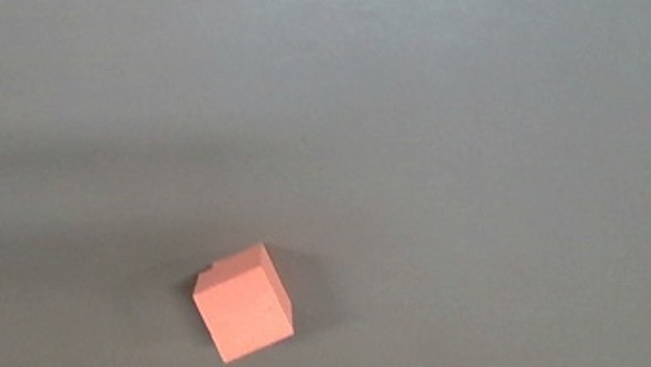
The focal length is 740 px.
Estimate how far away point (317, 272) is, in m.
0.624
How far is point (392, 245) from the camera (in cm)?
61.9
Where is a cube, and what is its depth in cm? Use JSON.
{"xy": [241, 299], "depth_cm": 56.8}
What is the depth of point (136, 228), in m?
0.627
